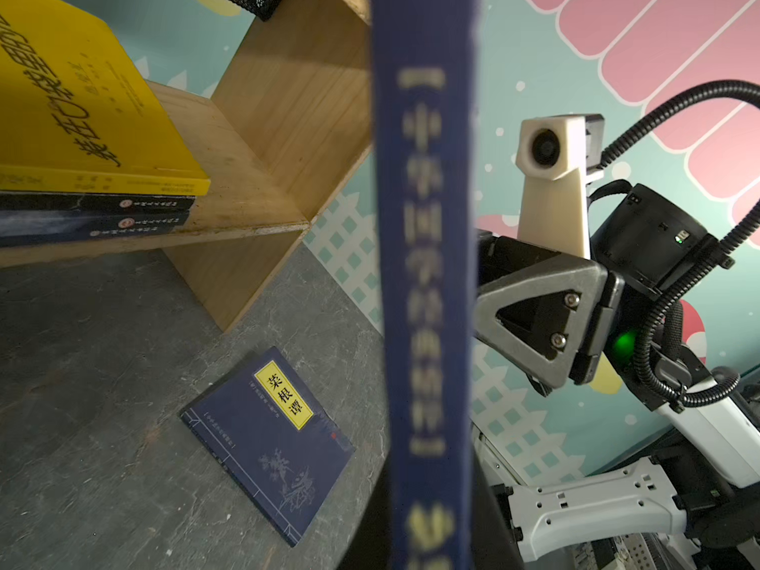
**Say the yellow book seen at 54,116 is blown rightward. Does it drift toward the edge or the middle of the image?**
the middle

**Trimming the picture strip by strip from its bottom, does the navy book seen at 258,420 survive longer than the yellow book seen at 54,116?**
no

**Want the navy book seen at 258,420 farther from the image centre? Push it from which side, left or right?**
right

